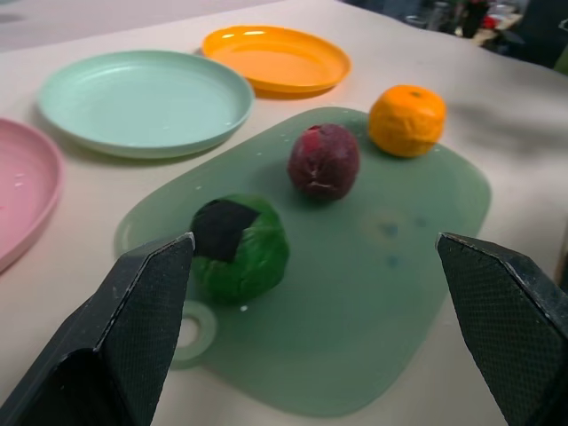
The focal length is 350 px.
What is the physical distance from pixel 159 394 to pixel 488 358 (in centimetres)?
7.3

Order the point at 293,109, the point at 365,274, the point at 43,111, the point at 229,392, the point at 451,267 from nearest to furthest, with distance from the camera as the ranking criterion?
the point at 451,267
the point at 229,392
the point at 365,274
the point at 43,111
the point at 293,109

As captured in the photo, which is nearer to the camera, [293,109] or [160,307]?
[160,307]

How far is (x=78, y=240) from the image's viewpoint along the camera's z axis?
22.2 centimetres

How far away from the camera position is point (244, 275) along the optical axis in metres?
0.175

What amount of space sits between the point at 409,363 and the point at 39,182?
270 mm

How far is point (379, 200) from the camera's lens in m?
0.288

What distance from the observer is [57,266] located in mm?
206

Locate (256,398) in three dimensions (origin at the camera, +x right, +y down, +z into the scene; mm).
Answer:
(-13, 89, 168)

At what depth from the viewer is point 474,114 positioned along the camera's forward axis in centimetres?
43.8

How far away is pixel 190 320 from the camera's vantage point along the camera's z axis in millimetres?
191

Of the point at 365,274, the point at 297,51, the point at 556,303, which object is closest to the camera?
the point at 556,303

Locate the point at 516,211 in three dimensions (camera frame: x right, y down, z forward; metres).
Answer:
(0.204, -0.002, 0.304)

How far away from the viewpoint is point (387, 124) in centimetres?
31.4

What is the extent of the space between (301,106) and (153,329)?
0.356 metres

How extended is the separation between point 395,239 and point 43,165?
26.5cm

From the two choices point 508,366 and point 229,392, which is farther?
point 229,392

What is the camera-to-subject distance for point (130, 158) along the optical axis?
29.2 centimetres

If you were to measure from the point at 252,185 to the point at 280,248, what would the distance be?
0.351ft

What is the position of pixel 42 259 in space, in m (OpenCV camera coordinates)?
(-0.146, 0.027, 0.209)

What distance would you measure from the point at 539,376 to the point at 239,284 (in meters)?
0.135

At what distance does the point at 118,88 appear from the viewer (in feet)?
1.193

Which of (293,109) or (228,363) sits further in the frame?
(293,109)
